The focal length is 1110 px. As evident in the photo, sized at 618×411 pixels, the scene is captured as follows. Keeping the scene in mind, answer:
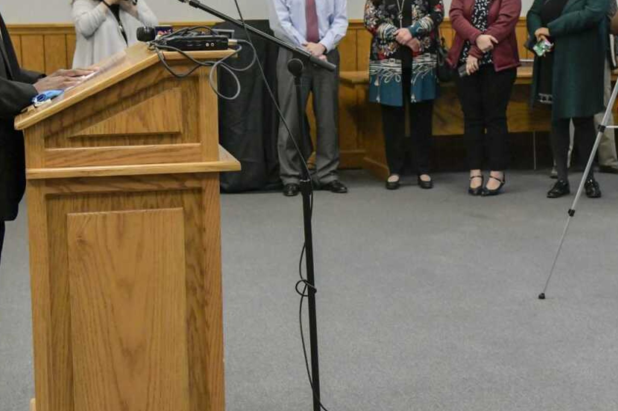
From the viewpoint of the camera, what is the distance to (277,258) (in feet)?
16.6

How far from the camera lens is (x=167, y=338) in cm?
262

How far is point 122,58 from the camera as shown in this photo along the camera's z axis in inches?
107

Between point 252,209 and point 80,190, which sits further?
point 252,209

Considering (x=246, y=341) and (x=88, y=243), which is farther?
(x=246, y=341)

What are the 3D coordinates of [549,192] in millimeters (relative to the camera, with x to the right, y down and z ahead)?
(1411, -72, 6460)

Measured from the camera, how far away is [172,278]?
102 inches

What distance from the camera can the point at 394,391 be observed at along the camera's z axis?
10.9 ft

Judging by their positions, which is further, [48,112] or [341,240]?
[341,240]

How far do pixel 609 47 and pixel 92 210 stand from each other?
4962mm

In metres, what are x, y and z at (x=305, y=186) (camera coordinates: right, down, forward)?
(-0.01, -0.04, 2.58)

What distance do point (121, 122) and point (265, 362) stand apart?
51.7 inches

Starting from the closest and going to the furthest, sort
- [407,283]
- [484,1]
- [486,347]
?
[486,347], [407,283], [484,1]

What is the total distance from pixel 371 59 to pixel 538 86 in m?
1.05

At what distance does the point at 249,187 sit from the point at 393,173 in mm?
896

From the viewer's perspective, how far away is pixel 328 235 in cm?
555

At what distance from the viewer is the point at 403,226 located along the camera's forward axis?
5750 mm

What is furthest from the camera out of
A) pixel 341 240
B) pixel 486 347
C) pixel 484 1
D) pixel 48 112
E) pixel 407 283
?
pixel 484 1

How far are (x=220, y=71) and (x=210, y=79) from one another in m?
3.60

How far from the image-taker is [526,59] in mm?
7771

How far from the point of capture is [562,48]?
21.0 feet

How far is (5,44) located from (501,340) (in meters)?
1.92

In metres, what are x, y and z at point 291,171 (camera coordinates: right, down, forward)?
(-0.10, -0.21, 6.81)
